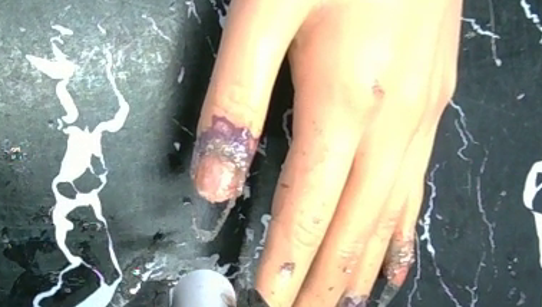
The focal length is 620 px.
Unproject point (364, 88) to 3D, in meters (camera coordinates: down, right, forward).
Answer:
(-0.018, 0.026, 0.181)

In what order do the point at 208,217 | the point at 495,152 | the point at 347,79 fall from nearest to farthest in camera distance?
1. the point at 347,79
2. the point at 208,217
3. the point at 495,152

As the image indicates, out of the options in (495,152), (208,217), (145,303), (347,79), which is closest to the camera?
(145,303)

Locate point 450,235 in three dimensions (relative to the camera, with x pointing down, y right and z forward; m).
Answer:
(0.033, 0.069, 0.246)

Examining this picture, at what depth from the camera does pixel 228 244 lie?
20.5cm

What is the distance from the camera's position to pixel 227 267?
0.205m

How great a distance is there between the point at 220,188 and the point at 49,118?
55 mm

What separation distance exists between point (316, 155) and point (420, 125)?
0.128ft

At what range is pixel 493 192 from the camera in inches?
10.05

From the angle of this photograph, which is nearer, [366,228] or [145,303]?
[145,303]

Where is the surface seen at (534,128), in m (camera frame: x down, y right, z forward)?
(-0.009, 0.106, 0.264)

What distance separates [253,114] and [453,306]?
0.128m

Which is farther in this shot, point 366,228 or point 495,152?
point 495,152

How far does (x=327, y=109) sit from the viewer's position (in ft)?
0.588

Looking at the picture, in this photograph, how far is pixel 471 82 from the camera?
9.81 inches

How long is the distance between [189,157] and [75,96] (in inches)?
1.58

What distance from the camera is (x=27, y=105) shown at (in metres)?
0.177

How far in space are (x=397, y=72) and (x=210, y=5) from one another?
6.3 centimetres

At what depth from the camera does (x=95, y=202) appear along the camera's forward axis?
0.185m

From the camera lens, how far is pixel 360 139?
187 mm

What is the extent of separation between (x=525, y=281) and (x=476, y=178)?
5.2cm

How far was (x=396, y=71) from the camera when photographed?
185 millimetres

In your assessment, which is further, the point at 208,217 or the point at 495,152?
the point at 495,152
